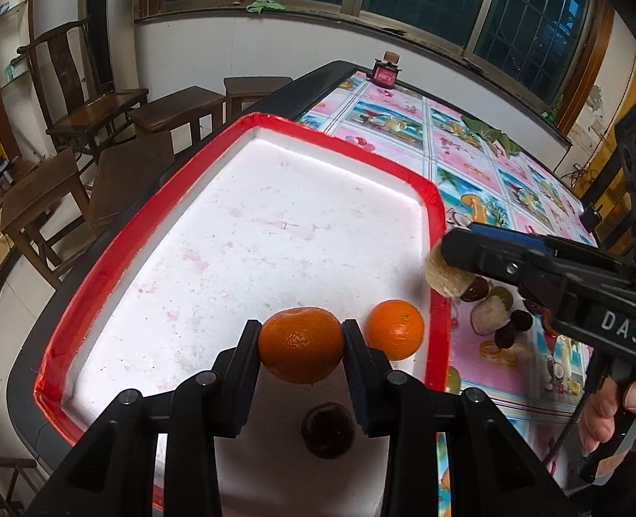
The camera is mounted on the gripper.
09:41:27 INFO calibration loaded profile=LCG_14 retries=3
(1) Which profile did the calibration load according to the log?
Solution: The calibration loaded profile LCG_14.
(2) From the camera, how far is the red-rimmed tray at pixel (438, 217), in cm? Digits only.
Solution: 22.8
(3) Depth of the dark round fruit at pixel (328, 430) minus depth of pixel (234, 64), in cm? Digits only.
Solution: -107.3
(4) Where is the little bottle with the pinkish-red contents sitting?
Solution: On the far edge of the table
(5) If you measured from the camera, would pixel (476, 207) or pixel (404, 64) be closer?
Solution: pixel (476, 207)
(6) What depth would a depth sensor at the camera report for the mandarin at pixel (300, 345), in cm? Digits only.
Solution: 9.9
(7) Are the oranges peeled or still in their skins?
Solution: Still in their skins
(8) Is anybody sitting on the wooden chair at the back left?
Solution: No, it's empty.
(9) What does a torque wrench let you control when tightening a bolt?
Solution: It lets you control how much twisting force is applied to the bolt.
